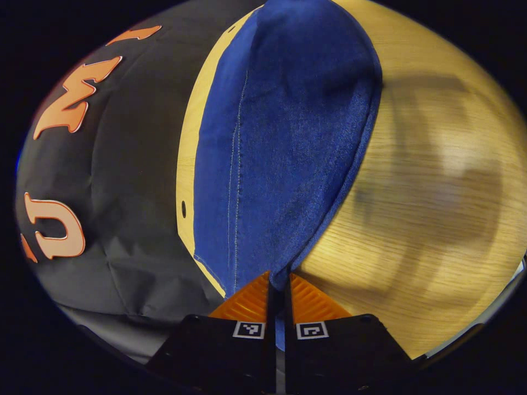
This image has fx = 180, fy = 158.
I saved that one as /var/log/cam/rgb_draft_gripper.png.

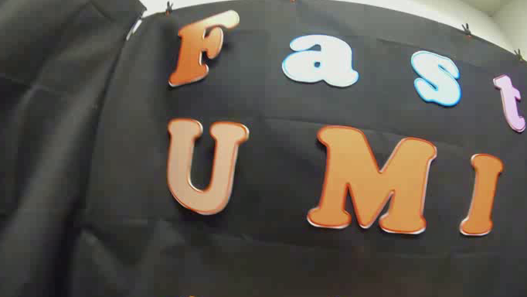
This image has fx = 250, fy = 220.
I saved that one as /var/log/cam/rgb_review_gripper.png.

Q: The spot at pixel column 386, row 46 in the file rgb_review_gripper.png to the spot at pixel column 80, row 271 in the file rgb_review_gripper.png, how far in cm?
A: approx. 118.5 centimetres
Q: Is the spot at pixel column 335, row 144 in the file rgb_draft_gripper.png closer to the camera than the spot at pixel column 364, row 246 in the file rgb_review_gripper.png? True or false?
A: true
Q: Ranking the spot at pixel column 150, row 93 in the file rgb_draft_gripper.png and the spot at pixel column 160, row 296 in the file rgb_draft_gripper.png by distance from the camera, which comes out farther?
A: the spot at pixel column 160, row 296 in the file rgb_draft_gripper.png
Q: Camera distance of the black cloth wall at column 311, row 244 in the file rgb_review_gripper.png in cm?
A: approx. 55.2 centimetres
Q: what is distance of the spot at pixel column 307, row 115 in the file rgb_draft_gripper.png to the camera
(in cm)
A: approx. 10.9 centimetres
